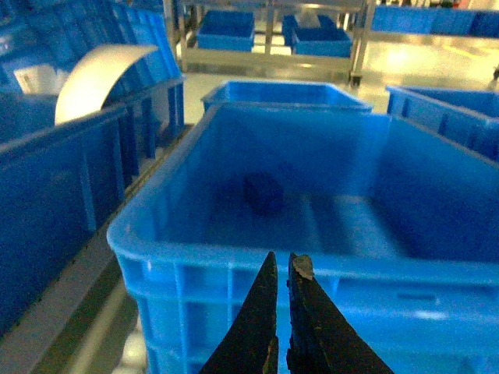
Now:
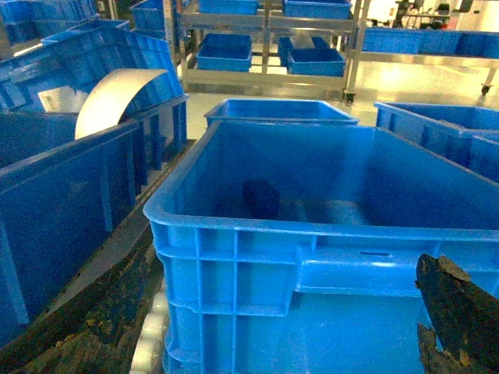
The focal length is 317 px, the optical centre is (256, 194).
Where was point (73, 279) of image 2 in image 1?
[48, 289]
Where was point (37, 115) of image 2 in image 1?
[13, 97]
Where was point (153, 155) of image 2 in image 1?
[145, 142]
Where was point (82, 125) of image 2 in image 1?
[62, 109]
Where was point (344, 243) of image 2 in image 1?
[375, 283]
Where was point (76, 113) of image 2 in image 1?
[56, 95]
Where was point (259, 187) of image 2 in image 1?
[261, 181]
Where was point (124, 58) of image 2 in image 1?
[111, 32]
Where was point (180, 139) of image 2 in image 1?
[177, 124]
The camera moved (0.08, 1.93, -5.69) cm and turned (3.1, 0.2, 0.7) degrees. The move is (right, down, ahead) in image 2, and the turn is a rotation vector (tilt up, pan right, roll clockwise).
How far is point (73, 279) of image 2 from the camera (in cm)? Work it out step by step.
In image 1: (48, 289)
Lens distortion: small
Corrected for the turn = (48, 289) rotated by (-3.1, -0.2, -0.7) degrees = (44, 311)
Parallax in y = 311 - 279 = 32 px
Pixels from centre = 311 - 194 = 117 px
Depth = (focal length * move down - pixels from centre * move ahead) / parallax = (317 * 1.93 - 117 * (-5.69)) / 32 = (611.81 - (-665.73)) / 32 = 1277.54 / 32 = 39.9 cm
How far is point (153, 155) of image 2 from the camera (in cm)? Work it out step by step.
In image 1: (145, 142)
Lens distortion: small
Corrected for the turn = (145, 142) rotated by (-3.1, -0.2, -0.7) degrees = (144, 161)
Parallax in x = 144 - 153 = -9 px, too small to triangulate
Depth by eye: about 73.3 cm
